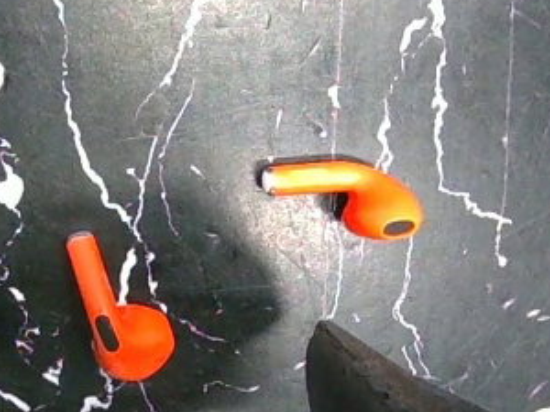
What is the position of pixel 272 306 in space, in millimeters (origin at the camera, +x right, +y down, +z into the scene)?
(-1, 23, 162)

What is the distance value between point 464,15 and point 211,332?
0.09 m

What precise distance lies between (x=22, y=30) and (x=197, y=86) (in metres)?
0.04

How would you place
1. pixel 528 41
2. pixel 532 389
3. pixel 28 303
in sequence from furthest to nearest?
pixel 532 389
pixel 528 41
pixel 28 303

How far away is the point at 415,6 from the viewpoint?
15.4 centimetres

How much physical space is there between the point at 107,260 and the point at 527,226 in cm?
9.8

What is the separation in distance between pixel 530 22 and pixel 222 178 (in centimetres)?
7.3

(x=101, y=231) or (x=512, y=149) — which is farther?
(x=512, y=149)

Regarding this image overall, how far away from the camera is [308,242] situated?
0.16 m

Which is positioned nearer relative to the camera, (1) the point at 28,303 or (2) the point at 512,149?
(1) the point at 28,303

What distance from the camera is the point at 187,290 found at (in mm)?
154

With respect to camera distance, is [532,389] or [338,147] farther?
[532,389]

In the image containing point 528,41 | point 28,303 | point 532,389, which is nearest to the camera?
point 28,303

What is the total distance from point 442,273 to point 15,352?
9.8cm

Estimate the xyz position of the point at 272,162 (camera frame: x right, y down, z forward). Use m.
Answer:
(-0.001, -0.009, 0.153)

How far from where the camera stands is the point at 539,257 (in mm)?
181

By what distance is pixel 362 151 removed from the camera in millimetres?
159

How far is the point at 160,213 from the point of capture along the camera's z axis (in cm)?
14.8

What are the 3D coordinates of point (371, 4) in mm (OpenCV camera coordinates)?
(19, -40, 151)

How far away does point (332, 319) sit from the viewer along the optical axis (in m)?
0.17

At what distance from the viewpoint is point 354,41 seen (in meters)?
0.15

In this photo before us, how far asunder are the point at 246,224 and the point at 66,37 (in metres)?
0.05

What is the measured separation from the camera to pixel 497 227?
17.5 centimetres
